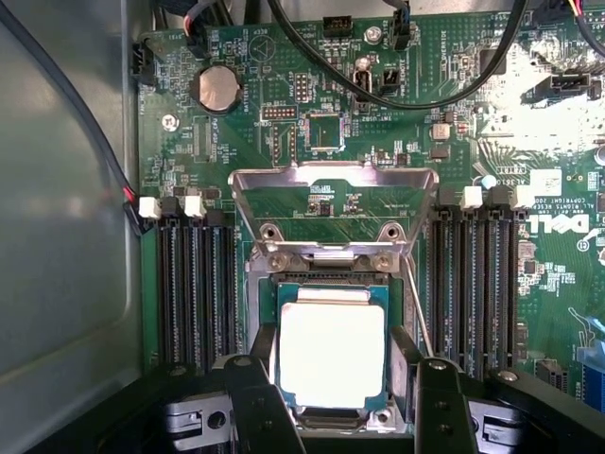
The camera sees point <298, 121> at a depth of 170 millimetres.
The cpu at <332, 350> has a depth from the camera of 139 millimetres.
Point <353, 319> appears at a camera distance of 139 millimetres.
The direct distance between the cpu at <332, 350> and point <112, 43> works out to 159 millimetres.
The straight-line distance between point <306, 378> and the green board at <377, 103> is 112 millimetres.
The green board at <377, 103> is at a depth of 152 millimetres.
